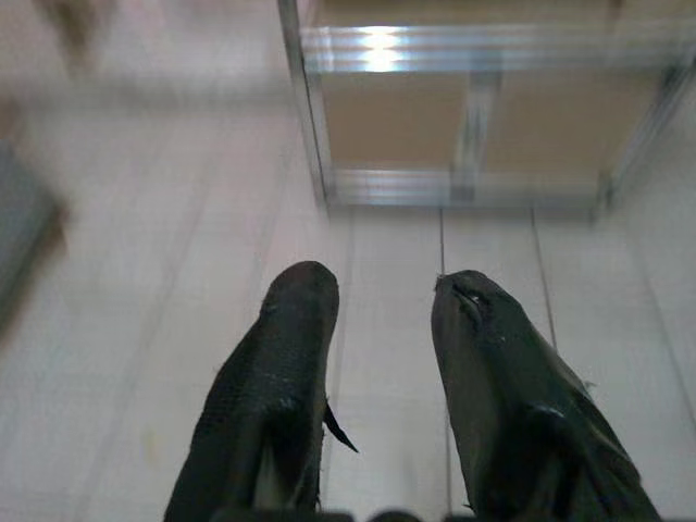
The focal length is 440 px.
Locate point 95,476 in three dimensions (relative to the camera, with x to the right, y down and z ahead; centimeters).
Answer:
(-42.5, 35.9, 73.0)

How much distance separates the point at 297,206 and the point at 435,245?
1.003 feet

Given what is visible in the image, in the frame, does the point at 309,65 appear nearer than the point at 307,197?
Yes

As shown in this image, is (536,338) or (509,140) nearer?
(536,338)

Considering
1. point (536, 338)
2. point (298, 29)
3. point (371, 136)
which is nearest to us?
point (536, 338)

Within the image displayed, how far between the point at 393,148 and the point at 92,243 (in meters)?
0.681

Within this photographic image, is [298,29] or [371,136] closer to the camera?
[298,29]

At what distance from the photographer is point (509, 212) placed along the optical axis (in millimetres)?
905

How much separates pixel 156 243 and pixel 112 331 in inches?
7.92

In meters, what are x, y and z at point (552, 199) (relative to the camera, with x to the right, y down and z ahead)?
(0.415, -0.125, 0.911)

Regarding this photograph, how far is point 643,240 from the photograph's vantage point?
0.852 meters

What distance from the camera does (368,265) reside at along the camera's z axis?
0.875 meters

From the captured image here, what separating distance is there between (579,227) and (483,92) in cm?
33.2

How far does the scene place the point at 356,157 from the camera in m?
0.917

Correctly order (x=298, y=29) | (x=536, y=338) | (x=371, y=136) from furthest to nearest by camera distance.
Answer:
(x=371, y=136) → (x=298, y=29) → (x=536, y=338)

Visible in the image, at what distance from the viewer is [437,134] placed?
2.794ft

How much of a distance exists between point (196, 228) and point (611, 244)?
846mm

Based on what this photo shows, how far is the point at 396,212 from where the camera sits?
3.053 feet

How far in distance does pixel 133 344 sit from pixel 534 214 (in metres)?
0.829

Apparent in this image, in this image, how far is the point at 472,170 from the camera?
91.6 cm

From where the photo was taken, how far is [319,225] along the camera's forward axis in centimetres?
93.1

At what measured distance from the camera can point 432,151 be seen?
88.8cm

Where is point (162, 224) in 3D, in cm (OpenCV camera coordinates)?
(-41.5, -7.9, 97.0)
